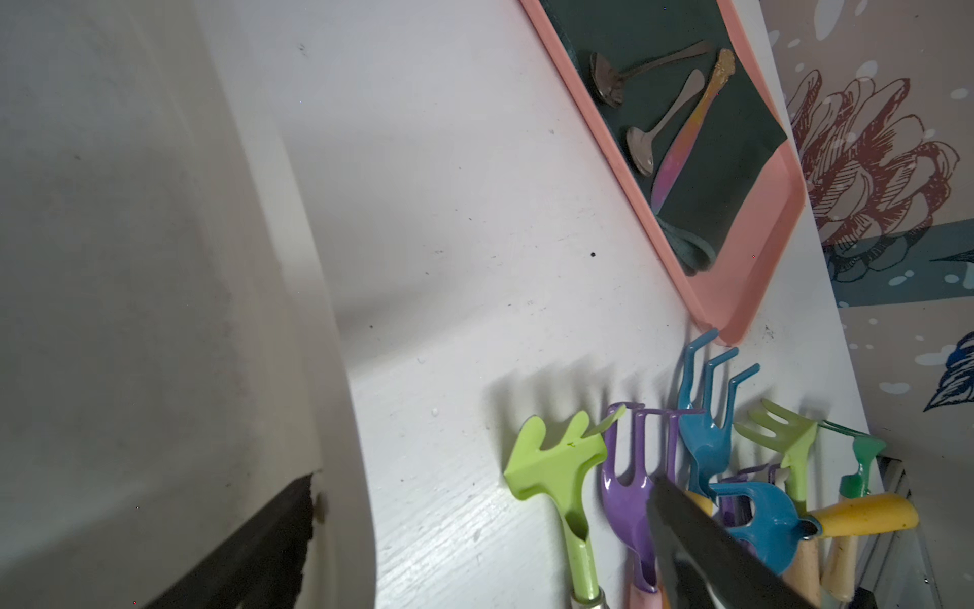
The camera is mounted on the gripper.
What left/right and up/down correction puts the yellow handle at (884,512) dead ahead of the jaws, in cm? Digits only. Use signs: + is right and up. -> [31.5, -17.2]
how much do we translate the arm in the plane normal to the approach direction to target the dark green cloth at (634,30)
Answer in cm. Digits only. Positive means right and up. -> [12.3, 14.3]
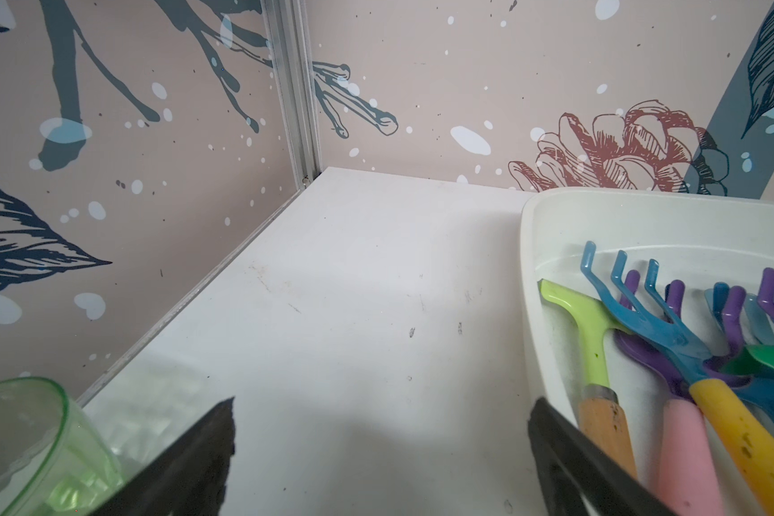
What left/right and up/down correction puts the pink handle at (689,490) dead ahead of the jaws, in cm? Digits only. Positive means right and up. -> [15.1, -8.0]
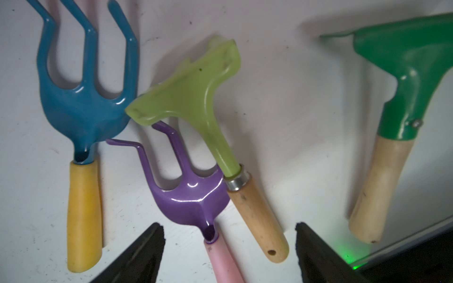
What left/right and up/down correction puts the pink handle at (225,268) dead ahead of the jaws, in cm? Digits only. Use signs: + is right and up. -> [-0.2, -7.6]
